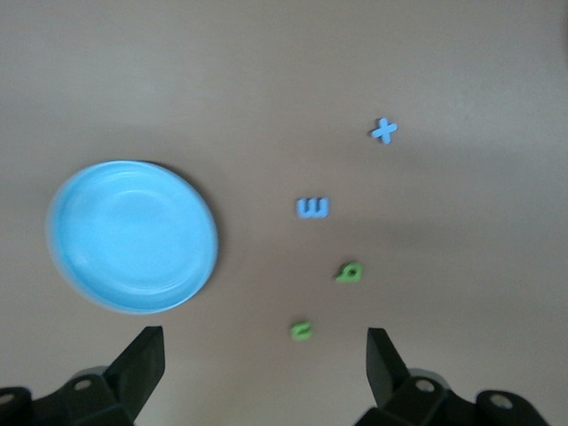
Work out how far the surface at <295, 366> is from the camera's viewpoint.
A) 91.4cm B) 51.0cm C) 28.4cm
B
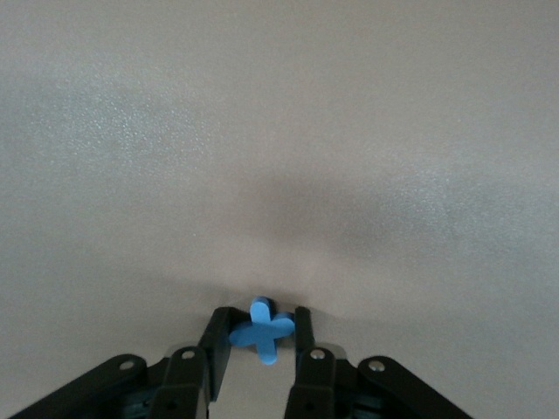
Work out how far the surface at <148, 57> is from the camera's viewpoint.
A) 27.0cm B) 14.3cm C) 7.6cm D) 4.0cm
B
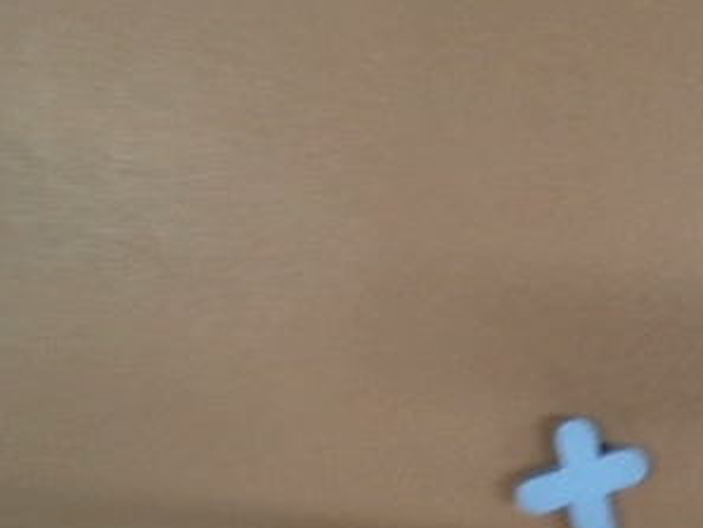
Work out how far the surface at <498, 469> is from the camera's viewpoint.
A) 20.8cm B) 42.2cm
A
